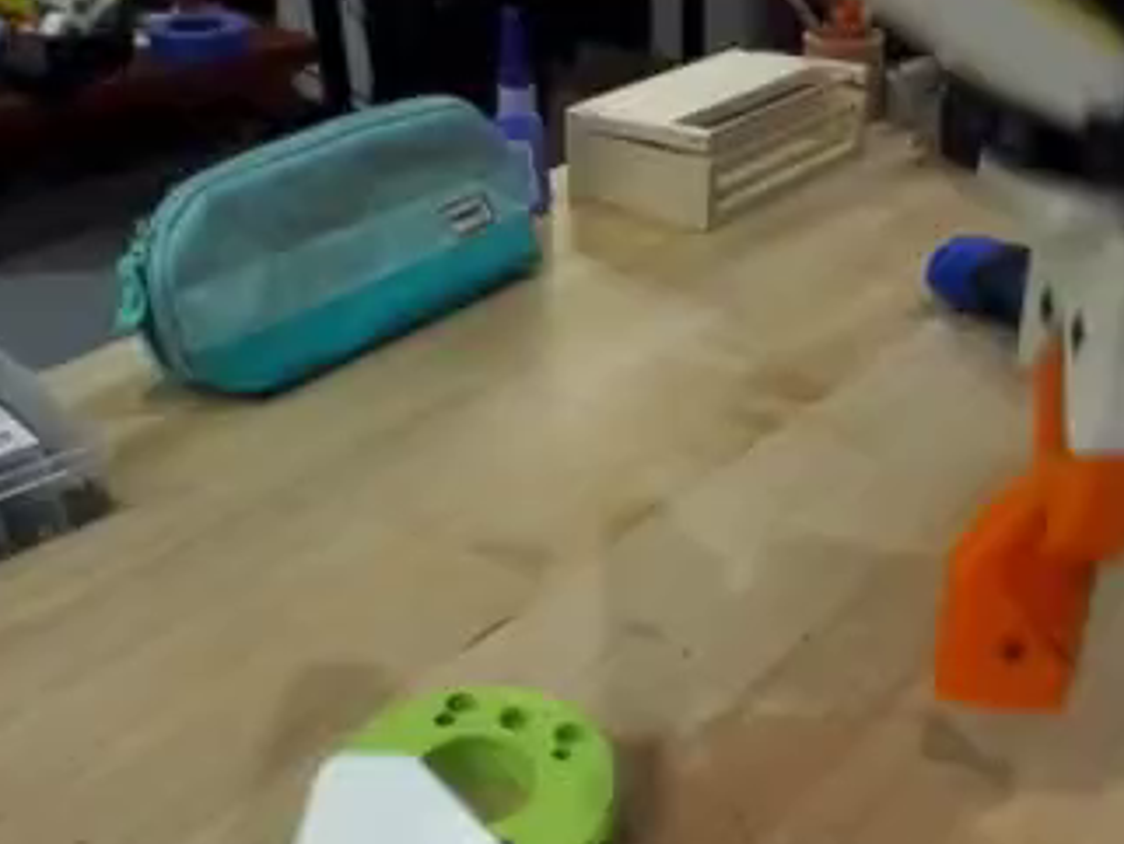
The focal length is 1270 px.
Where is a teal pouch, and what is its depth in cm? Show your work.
Position in the image: (334, 236)
Edges: (277, 139), (374, 344)
Size in the image = √((374 − 277)² + (344 − 139)²) = 227 px
Actual size ≈ 10.5 cm
Depth = focal length × actual size ÷ size in the image = 1270 × 10.5 ÷ 227 = 58.7 cm
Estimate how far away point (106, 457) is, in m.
0.569
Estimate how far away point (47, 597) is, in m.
0.486
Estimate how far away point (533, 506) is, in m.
0.537
